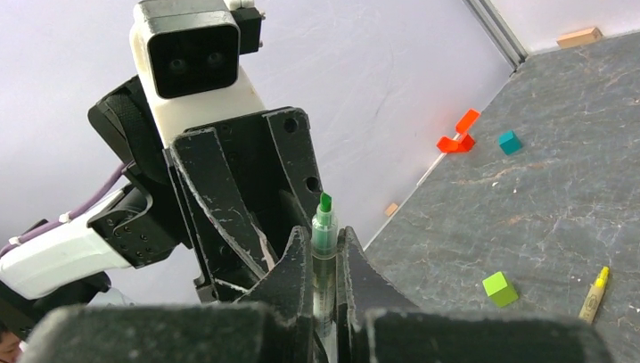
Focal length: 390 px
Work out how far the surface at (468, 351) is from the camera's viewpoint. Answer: 32 mm.
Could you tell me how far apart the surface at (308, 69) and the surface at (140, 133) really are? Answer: 546 mm.
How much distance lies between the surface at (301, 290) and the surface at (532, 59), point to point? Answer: 853 mm.
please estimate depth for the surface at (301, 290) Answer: 85 mm.
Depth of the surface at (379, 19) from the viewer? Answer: 775 mm.
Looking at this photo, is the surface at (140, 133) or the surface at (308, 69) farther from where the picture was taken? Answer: The surface at (308, 69).
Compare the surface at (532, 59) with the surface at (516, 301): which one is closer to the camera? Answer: The surface at (516, 301).
